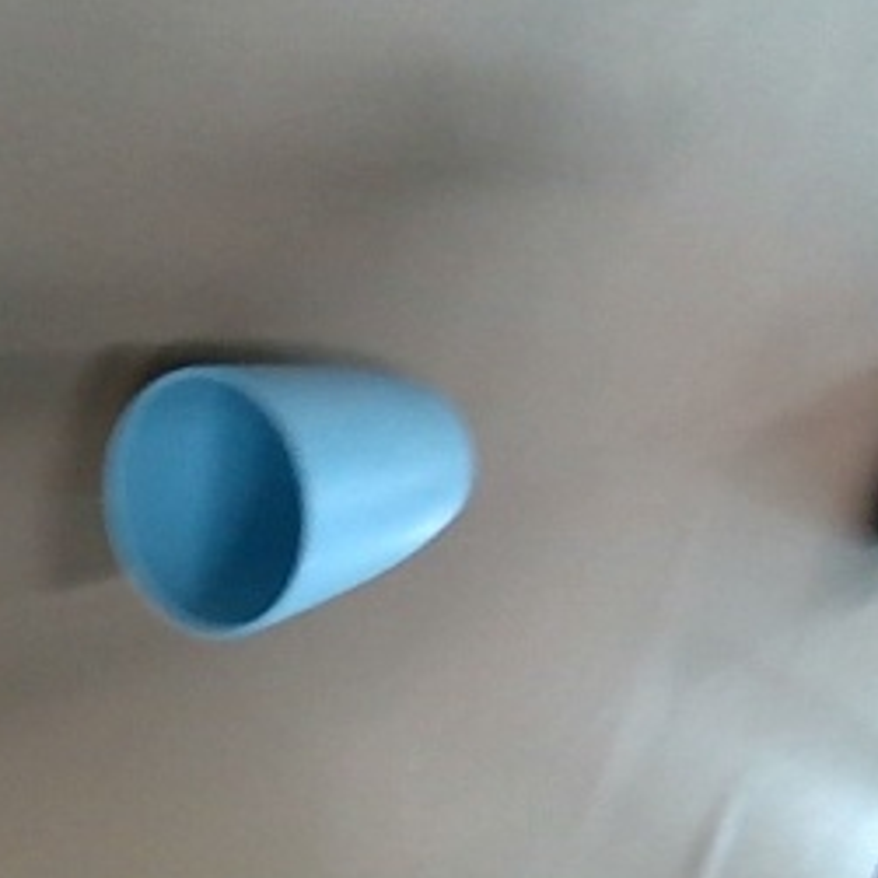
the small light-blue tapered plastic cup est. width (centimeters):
7.2
